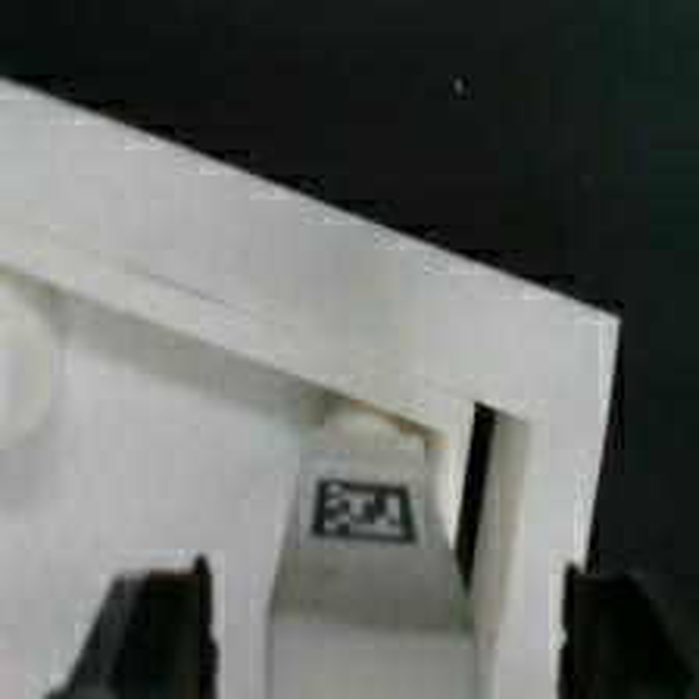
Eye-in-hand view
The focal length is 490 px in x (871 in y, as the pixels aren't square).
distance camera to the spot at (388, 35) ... 15.0 centimetres
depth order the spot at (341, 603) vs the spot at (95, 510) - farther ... the spot at (95, 510)
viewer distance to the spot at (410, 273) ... 12.6 centimetres
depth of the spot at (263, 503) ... 15.8 centimetres
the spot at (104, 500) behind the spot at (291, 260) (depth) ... 3.3 centimetres
